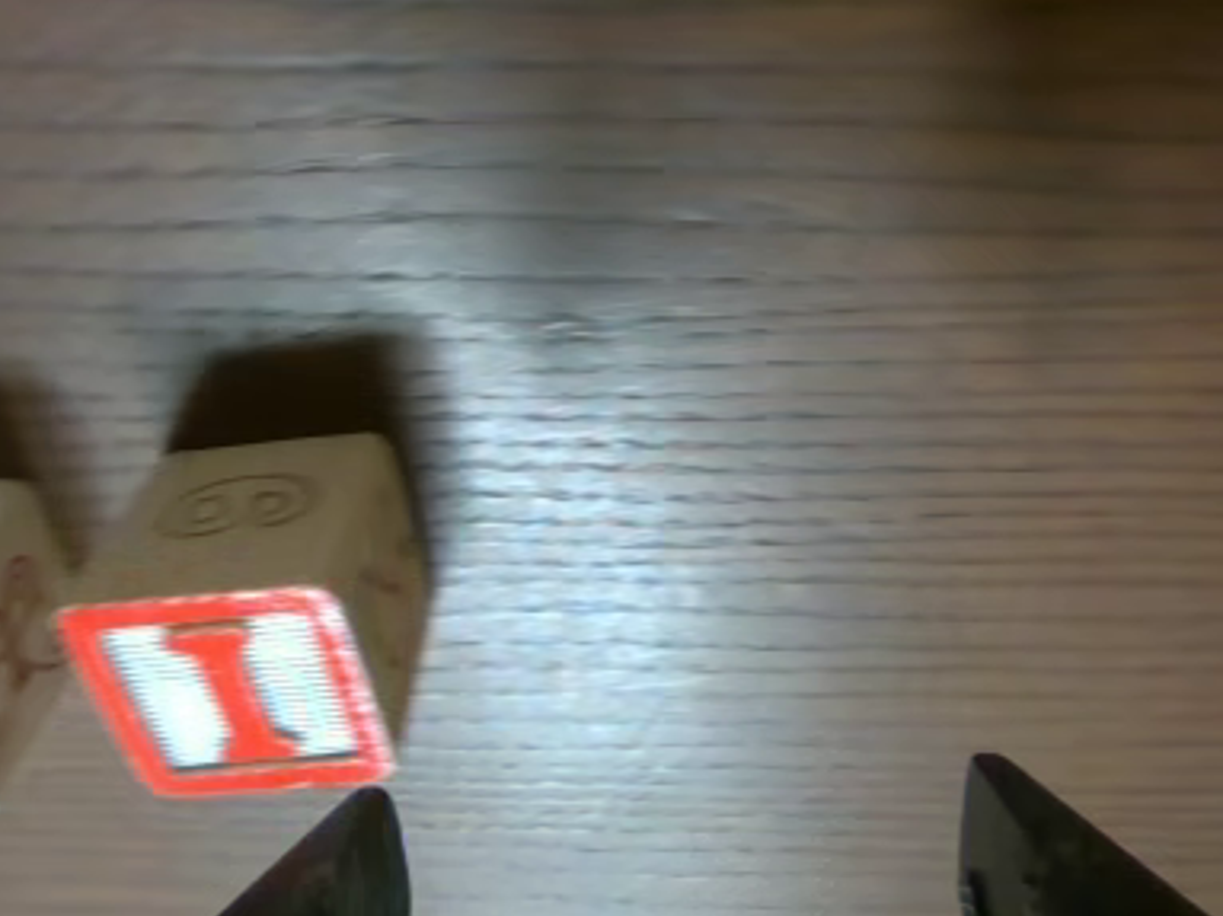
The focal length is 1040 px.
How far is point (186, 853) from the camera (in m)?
0.173
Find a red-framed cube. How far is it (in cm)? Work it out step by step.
Position in the image: (228, 684)
Edge pixels: (97, 705), (368, 683)
Apparent size = sqrt((368 - 97)**2 + (705 - 683)**2) = 272 px
Real size ~ 3.0 cm
Distance from the camera = focal length * real size / apparent size = 1040 * 3.0 / 272 = 11.5 cm
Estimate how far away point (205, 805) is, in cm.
16.7
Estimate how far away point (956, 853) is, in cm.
17.6
